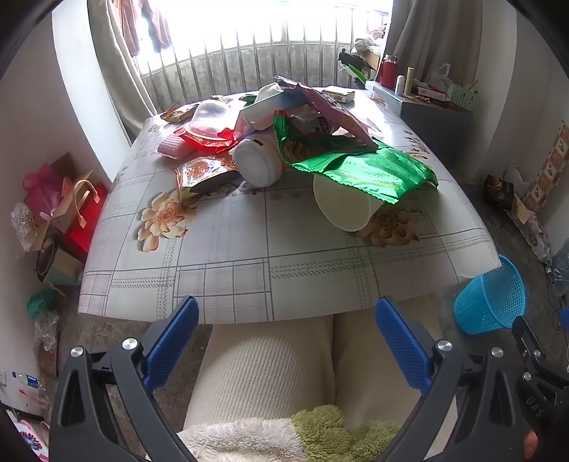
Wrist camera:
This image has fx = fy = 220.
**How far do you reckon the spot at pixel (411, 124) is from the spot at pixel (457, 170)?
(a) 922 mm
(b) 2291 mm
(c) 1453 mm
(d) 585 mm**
(d) 585 mm

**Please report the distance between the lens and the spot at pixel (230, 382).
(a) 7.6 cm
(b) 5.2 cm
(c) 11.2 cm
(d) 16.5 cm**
(d) 16.5 cm

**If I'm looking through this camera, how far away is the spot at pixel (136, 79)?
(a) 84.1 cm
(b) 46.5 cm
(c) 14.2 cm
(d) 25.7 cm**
(a) 84.1 cm

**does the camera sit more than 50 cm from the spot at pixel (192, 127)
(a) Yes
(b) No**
(b) No

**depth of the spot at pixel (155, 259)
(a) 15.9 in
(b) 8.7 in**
(b) 8.7 in

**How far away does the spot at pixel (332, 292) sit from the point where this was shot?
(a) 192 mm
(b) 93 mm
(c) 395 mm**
(a) 192 mm

